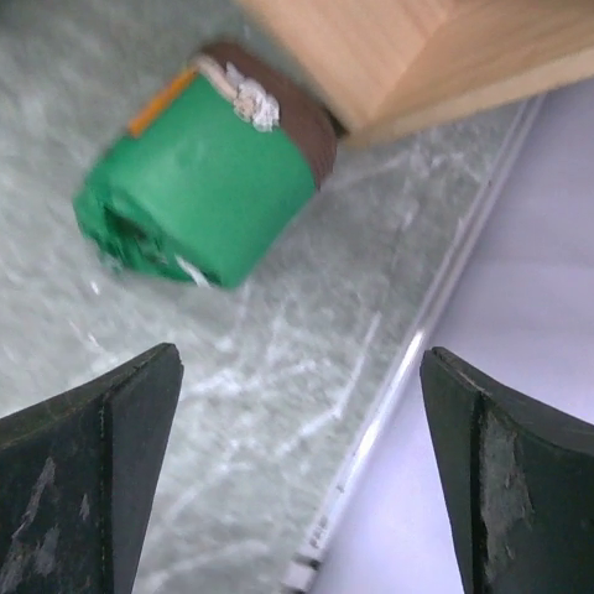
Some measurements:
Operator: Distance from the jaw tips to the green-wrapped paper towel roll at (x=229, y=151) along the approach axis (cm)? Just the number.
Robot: 14.9
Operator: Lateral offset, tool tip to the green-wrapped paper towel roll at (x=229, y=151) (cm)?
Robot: 4.7 to the left
